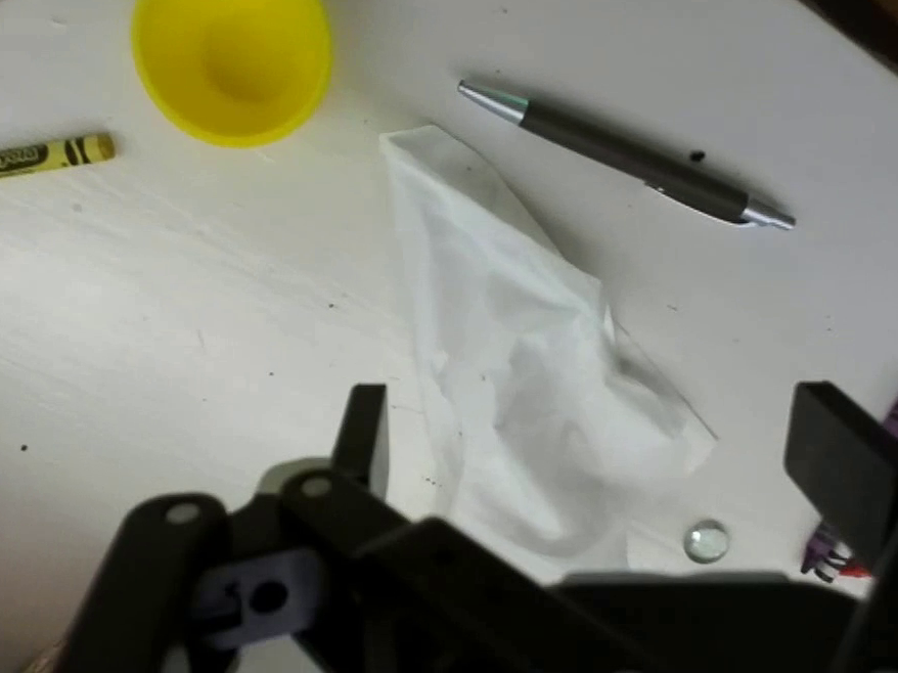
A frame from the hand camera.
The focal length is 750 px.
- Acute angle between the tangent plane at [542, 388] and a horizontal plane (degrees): 3°
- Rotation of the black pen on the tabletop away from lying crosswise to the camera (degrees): 24°
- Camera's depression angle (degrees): 73°
